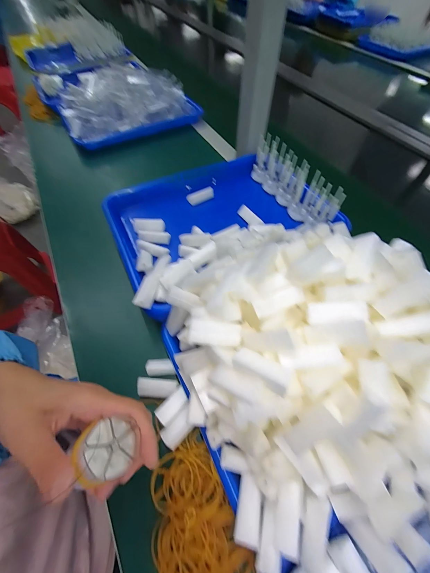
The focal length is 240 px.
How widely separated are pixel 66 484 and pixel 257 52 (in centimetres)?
56.3

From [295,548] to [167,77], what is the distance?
92.0cm

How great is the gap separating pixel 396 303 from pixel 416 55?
145.7cm

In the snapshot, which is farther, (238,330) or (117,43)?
(117,43)

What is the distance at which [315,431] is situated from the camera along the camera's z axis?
0.181 m

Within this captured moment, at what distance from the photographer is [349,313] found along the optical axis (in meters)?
0.198

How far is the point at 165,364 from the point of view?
0.967 feet

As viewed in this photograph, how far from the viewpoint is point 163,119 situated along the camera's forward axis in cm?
60.8

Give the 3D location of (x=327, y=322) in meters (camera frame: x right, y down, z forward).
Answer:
(0.092, 0.029, 0.198)

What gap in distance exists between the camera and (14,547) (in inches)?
7.77

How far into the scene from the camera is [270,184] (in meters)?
0.441

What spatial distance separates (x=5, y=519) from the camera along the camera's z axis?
0.650 feet

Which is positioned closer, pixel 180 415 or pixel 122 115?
pixel 180 415

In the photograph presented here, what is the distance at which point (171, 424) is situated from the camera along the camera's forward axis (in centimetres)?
25.9

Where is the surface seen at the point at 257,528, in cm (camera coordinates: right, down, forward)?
(3.5, 20.1, 20.1)

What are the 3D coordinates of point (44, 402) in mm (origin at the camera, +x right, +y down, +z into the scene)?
(-132, 90, 188)

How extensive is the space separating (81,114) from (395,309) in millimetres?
744

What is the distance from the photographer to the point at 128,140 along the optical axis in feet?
2.015

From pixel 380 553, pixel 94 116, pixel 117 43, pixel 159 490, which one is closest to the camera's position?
pixel 380 553

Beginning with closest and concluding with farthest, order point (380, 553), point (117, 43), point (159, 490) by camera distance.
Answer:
point (380, 553) < point (159, 490) < point (117, 43)

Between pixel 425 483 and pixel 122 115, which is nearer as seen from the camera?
pixel 425 483

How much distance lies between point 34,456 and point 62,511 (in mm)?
159

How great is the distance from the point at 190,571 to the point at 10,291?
63.45 inches
